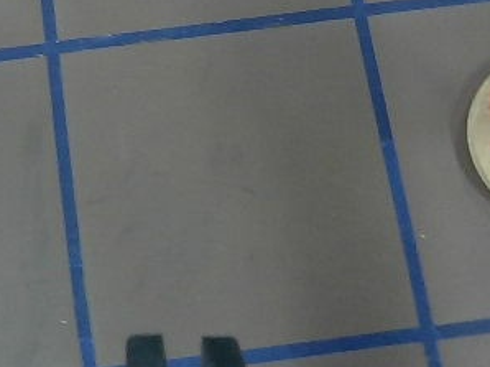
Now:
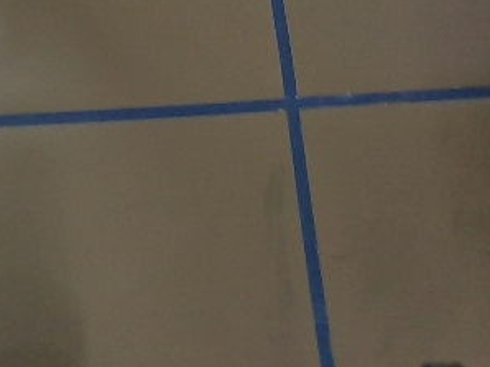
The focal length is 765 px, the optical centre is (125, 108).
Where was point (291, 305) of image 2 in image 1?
[47, 250]
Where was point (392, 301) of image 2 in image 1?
[146, 240]
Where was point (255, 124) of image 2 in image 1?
[15, 72]
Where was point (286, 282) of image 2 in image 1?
[42, 228]
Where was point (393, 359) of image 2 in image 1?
[145, 296]
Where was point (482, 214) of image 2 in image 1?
[240, 149]
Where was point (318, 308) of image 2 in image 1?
[72, 251]
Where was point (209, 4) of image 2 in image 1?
out of view
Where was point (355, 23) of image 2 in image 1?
out of view
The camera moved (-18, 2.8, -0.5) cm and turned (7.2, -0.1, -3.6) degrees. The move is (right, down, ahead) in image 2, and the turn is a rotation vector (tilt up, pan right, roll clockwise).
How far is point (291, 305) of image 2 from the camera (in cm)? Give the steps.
In image 1: (47, 250)
Lens distortion: small
With the camera's turn undone = (47, 250) rotated by (-7.2, 0.1, 3.6) degrees = (34, 347)
Parallax in x = 34 - 291 = -257 px
Pixels from centre = 34 - 125 = -91 px
Depth = (focal length * move right - pixels from centre * move ahead) / parallax = (765 * (-18) - (-91) * (-0.5)) / (-257) = (-13770 - 45.5) / (-257) = -13815.5 / (-257) = 53.8 cm
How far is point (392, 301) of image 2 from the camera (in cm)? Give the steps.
In image 1: (146, 240)
Lens distortion: small
With the camera's turn undone = (146, 240) rotated by (-7.2, 0.1, 3.6) degrees = (136, 343)
Parallax in x = 136 - 392 = -256 px
Pixels from centre = 136 - 125 = 11 px
Depth = (focal length * move right - pixels from centre * move ahead) / parallax = (765 * (-18) - 11 * (-0.5)) / (-256) = (-13770 - (-5.5)) / (-256) = -13764.5 / (-256) = 53.8 cm
